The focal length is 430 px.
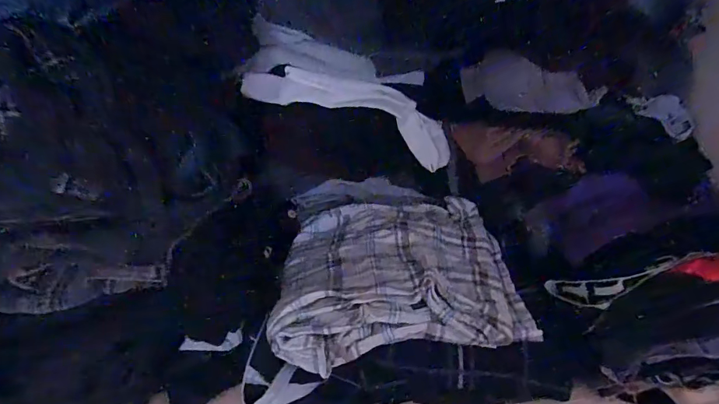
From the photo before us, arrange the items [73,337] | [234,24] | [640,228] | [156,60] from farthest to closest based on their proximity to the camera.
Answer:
[234,24], [156,60], [640,228], [73,337]

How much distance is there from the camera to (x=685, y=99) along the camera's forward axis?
462mm

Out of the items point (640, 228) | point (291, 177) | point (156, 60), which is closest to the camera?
point (640, 228)

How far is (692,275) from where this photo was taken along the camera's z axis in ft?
1.136

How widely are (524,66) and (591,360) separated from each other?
0.307 metres

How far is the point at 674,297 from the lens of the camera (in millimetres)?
352

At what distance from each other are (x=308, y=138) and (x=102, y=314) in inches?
12.13

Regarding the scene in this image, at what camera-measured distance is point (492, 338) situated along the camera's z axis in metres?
0.367

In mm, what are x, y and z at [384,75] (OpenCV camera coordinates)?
(31, -158, 540)

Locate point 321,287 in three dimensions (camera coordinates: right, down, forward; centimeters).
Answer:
(-3.6, 8.2, 41.6)

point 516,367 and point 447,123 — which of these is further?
point 447,123

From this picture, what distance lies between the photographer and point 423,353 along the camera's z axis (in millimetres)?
371

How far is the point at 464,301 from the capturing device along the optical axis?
1.262 feet

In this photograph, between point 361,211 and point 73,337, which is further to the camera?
point 361,211

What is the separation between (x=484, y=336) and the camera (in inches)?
14.40

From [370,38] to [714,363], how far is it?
0.463 meters

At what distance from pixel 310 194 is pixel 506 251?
258mm

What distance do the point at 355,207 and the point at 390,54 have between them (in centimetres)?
19.5

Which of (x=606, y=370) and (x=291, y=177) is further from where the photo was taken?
(x=291, y=177)

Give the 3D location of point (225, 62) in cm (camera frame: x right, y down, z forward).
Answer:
(-15.5, -16.1, 50.0)

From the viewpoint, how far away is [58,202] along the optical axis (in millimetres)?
349

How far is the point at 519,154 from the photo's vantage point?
491 millimetres

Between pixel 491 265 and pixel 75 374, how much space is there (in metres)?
0.398
